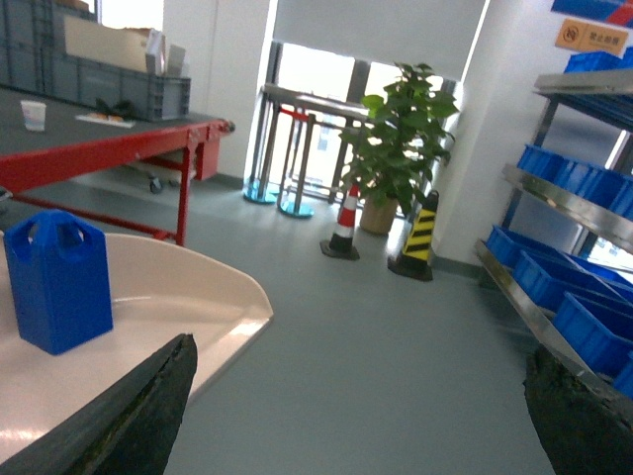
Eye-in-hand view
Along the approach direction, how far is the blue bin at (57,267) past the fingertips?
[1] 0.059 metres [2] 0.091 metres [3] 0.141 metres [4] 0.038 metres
[3] 0.141 metres

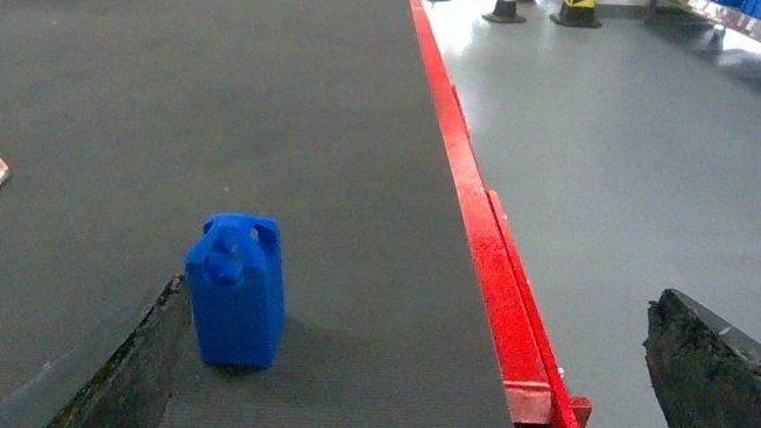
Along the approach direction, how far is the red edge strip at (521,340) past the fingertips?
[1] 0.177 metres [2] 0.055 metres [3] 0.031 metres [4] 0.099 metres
[1] 0.177 metres

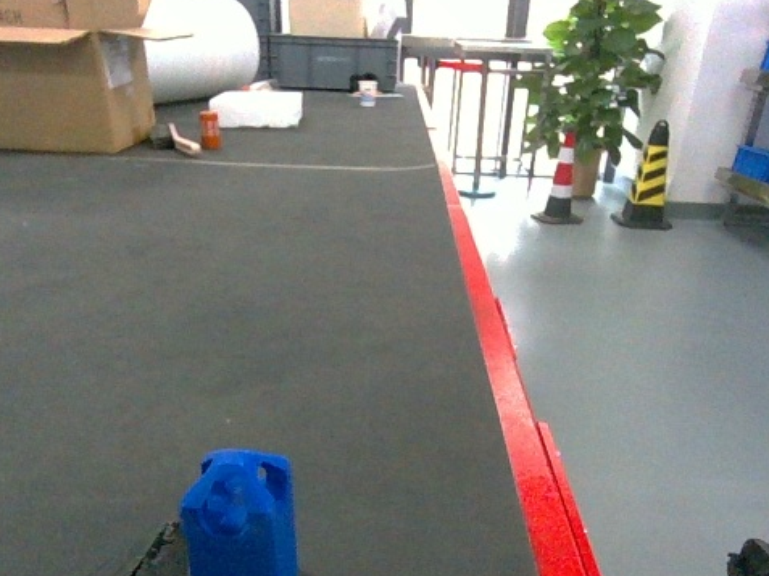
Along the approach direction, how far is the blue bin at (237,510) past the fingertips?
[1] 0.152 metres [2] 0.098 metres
[1] 0.152 metres

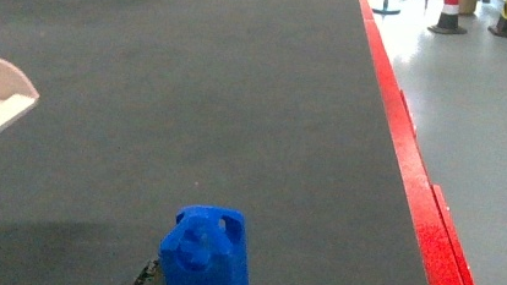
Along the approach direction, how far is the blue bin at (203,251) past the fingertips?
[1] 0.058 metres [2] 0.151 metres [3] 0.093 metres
[2] 0.151 metres

